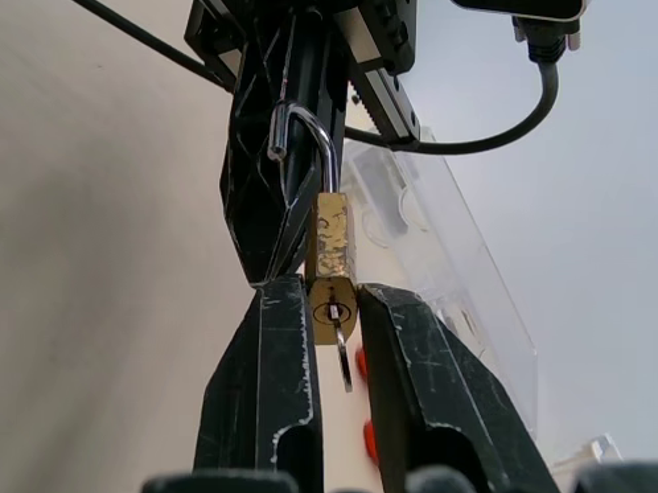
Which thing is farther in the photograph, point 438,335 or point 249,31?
point 249,31

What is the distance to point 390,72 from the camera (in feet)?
0.507

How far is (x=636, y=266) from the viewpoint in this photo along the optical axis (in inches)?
23.23

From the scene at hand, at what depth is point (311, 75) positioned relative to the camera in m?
0.135

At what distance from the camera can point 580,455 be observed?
15.68 inches

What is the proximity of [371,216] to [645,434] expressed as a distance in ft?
1.144

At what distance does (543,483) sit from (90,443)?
17.7cm

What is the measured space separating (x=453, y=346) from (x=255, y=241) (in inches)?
2.48

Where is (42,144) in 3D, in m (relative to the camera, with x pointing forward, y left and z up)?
(0.228, 0.130, 0.046)

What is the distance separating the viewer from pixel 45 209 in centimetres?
21.4

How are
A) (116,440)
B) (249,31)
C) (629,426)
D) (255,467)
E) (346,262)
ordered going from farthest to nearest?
1. (629,426)
2. (116,440)
3. (249,31)
4. (346,262)
5. (255,467)

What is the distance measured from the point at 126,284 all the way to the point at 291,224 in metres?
0.144

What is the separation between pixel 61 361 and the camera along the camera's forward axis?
0.191 m

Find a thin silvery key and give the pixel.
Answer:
[341,364]

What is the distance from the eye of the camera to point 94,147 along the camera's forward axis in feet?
0.842

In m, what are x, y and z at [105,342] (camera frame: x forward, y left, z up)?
(0.211, 0.094, -0.041)

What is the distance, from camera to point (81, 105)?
26.1cm

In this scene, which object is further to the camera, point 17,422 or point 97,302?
point 97,302
